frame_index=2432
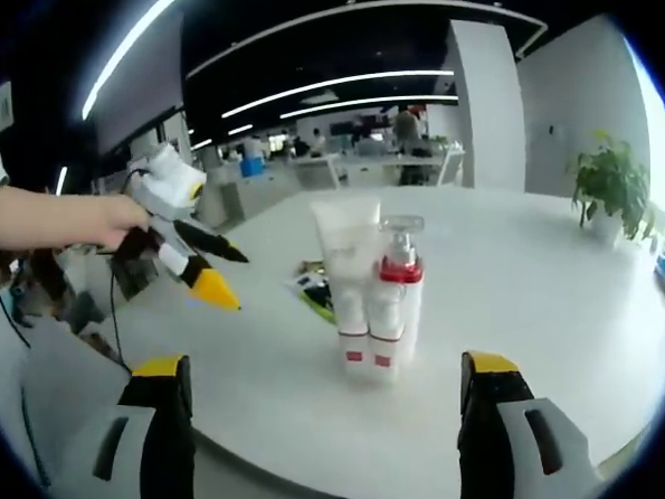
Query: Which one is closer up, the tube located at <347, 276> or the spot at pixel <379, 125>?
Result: The tube located at <347, 276>.
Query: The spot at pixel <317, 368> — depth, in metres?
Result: 0.259 metres.
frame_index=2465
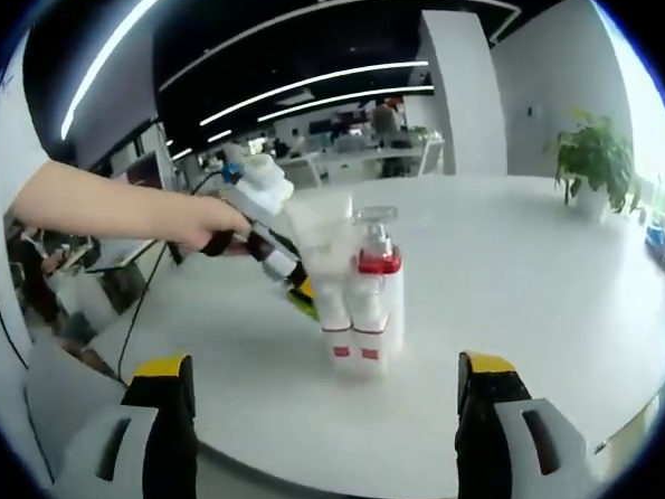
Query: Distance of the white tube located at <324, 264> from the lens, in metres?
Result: 0.215 metres.
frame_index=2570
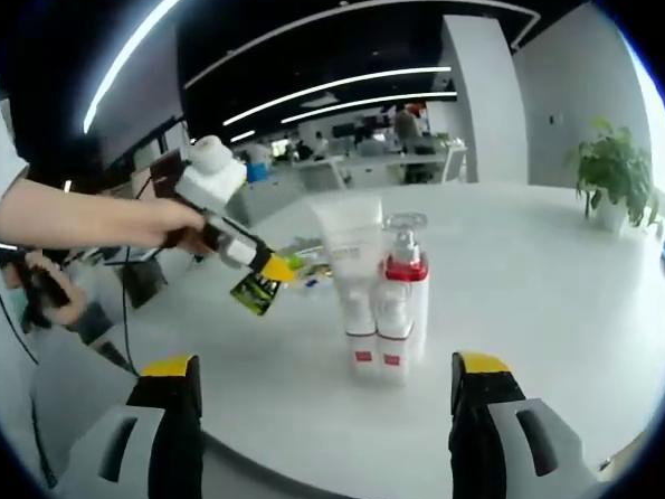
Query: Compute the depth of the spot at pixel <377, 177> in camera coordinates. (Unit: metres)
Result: 2.415 metres.
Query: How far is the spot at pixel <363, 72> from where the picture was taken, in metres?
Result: 3.418 metres.
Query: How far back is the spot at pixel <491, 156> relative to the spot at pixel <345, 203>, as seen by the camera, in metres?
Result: 1.926 metres.
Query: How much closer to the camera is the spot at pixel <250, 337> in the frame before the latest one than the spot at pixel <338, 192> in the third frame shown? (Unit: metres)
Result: 0.918 metres.
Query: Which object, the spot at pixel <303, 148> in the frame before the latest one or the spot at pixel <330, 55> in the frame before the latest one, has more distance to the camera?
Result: The spot at pixel <303, 148> in the frame before the latest one.
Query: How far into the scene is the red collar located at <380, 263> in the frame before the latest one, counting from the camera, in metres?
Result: 0.196 metres.
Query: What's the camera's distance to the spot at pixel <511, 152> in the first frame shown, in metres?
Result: 2.006 metres.
